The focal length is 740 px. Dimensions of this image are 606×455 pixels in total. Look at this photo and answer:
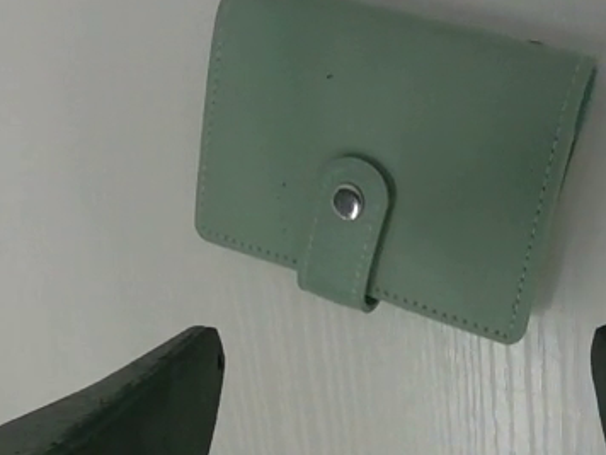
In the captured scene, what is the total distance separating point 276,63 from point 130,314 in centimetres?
11.8

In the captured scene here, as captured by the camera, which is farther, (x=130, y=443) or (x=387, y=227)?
(x=387, y=227)

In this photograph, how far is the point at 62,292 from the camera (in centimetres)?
29.5

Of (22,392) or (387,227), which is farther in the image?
(22,392)

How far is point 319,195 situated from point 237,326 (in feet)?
0.22

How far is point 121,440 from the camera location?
0.334 ft

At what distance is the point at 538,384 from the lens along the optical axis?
0.645 feet

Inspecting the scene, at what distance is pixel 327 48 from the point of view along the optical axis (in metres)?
0.20

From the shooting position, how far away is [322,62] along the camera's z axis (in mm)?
200

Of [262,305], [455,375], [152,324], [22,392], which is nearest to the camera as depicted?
[455,375]

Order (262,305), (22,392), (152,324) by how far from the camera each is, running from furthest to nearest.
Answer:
(22,392) > (152,324) > (262,305)

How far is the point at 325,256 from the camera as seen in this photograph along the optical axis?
0.681 ft

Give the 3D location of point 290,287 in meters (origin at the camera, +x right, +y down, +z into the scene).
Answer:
(-0.003, 0.019, 0.237)

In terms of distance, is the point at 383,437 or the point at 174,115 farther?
the point at 174,115

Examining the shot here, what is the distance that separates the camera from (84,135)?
27.4cm

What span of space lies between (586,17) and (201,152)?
11.6 centimetres

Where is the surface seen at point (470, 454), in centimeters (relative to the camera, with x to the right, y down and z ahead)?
(5.0, 6.7, 21.2)

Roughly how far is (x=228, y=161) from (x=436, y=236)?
6.8 centimetres

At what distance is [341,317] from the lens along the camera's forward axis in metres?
0.23

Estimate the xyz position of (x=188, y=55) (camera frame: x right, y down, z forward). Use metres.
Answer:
(-0.035, -0.054, 0.242)

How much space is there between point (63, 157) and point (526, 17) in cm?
17.5

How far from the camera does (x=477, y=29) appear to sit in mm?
190

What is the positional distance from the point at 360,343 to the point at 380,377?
0.01 m
